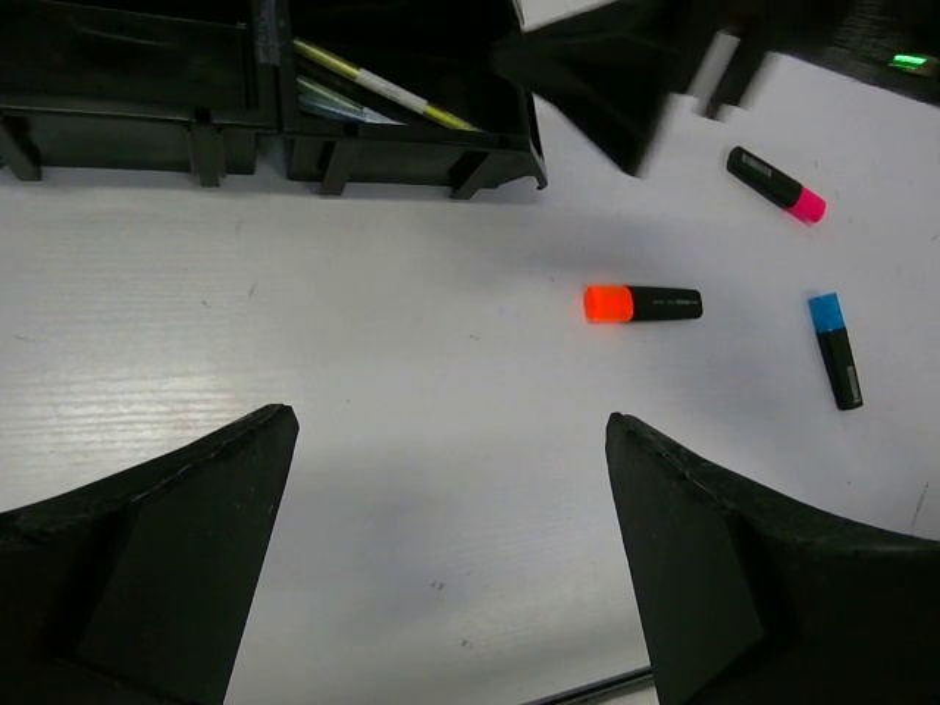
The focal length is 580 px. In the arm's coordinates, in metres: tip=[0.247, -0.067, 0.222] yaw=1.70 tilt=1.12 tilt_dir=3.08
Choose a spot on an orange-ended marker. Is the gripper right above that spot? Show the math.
Orange-ended marker: pixel (608, 301)
Where the gripper would land: (326, 451)
Gap right in the picture ~ 0.191 m
Gap up in the picture ~ 0.112 m
Picture right, in the arm's axes = (cos(yaw), sin(yaw)) = (cos(1.70), sin(1.70)) = (-0.129, 0.992)
Picture up, in the arm's axes = (-sin(yaw), cos(yaw)) = (-0.992, -0.129)
Move = gap right * picture right + gap up * picture up = 0.191 * (-0.129, 0.992) + 0.112 * (-0.992, -0.129) = (-0.136, 0.175) m
Goal = tip + move = (0.247, -0.067) + (-0.136, 0.175) = (0.111, 0.108) m
Length of the move = sqrt((-0.136)**2 + 0.175**2) = 0.222 m
Lined up (within 0.02 m)? 0.222 >= 0.02, so no
